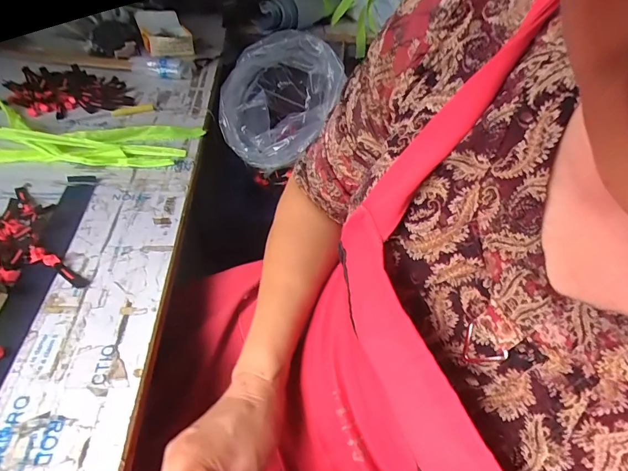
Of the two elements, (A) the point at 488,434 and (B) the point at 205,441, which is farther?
(B) the point at 205,441

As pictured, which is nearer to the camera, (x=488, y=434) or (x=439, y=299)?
(x=488, y=434)

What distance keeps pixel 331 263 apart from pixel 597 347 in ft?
0.796

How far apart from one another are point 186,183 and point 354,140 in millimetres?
374

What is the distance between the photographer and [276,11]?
1.076 m

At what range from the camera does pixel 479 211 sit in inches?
8.27

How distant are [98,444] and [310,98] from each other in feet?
1.812

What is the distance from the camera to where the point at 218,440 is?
0.281 meters

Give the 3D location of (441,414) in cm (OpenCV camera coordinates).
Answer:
(6.3, 8.9, 19.7)

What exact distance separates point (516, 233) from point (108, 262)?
0.455 m

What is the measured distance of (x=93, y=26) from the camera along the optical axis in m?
0.915

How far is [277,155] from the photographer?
0.705m

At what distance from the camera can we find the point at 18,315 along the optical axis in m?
0.428

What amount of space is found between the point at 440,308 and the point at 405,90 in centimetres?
13.3

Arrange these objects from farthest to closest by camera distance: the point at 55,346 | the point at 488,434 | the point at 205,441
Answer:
the point at 55,346 → the point at 205,441 → the point at 488,434

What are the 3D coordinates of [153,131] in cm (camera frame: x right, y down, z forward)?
(-27.1, -17.5, 67.2)

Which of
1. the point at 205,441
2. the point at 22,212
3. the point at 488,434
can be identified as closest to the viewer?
the point at 488,434

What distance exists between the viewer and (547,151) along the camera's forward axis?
7.22 inches

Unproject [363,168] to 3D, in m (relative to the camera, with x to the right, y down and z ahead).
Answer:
(0.039, -0.053, 0.314)

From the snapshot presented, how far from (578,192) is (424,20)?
0.131 metres

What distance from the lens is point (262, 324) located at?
36.3cm

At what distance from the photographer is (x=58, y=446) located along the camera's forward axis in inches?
13.50

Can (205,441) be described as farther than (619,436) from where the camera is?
Yes
